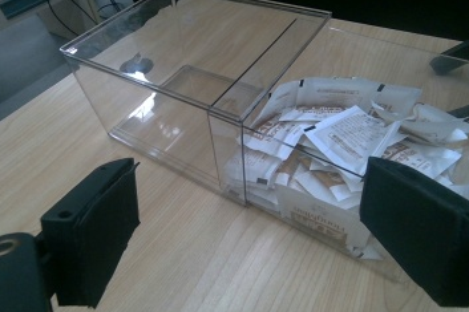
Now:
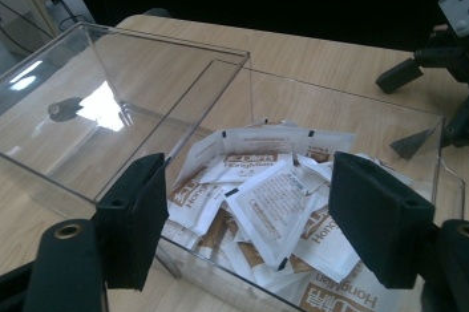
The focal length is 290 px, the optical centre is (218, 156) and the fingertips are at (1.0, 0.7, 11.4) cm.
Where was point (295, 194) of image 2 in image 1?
[371, 128]
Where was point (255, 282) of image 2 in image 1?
[333, 199]
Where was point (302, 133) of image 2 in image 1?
[372, 87]
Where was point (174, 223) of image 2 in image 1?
[256, 152]
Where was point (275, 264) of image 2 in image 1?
[356, 178]
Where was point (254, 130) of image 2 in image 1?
[330, 81]
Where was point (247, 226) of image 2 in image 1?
[327, 152]
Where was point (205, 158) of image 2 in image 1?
[279, 105]
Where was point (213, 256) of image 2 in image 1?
[288, 183]
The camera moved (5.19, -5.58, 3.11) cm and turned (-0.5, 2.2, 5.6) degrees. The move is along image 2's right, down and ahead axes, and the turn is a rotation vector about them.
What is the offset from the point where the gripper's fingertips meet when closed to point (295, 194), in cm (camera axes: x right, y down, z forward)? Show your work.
Same point in image 1: (371, 128)
Lens distortion: small
Corrected for the turn = (371, 128) rotated by (0.5, -2.2, -5.6) degrees = (354, 112)
Shift in y = 112 - 194 = -82 px
Pixels from centre = 112 - 156 = -44 px
Depth = (focal length × move down - pixels from centre × move ahead) / shift = (290 × (-5.58) - (-44) × 3.11) / (-82) = (-1618.2 - (-136.84)) / (-82) = -1481.36 / (-82) = 18.1 cm
Right of the camera = (x - centre x) × depth / focal length = (295 - 218) × 18.1 / 290 = 4.8 cm
Down from the camera = (y - centre y) × depth / focal length = (194 - 156) × 18.1 / 290 = 2.4 cm
From the fingertips = (right, down, depth) - fingertips = (4.8, 2.4, 18.1) - (1.0, 0.7, 11.4) = (3.8, 1.7, 6.7) cm
Between the fingers? no
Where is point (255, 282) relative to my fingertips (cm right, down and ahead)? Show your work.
Same point in image 1: (333, 199)
Lens distortion: small
Corrected for the turn = (333, 199) rotated by (0.5, -2.2, -5.6) degrees = (324, 185)
Shift in y = 185 - 282 = -97 px
Pixels from centre = 185 - 156 = 29 px
Depth = (focal length × move down - pixels from centre × move ahead) / shift = (290 × (-5.58) - 29 × 3.11) / (-97) = (-1618.2 - 90.19) / (-97) = -1708.39 / (-97) = 17.6 cm
Right of the camera = (x - centre x) × depth / focal length = (255 - 218) × 17.6 / 290 = 2.2 cm
Down from the camera = (y - centre y) × depth / focal length = (282 - 156) × 17.6 / 290 = 7.6 cm
From the fingertips = (right, down, depth) - fingertips = (2.2, 7.6, 17.6) - (1.0, 0.7, 11.4) = (1.2, 6.9, 6.2) cm
Between the fingers? no
